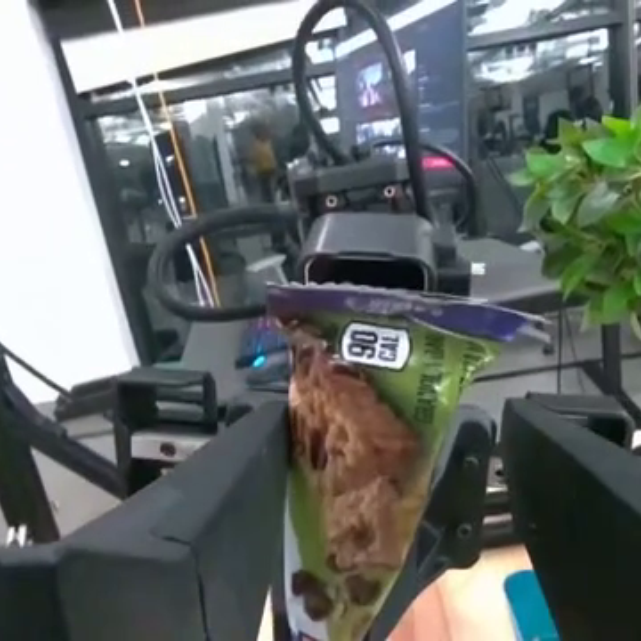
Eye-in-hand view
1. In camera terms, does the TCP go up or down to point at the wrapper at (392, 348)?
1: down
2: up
2
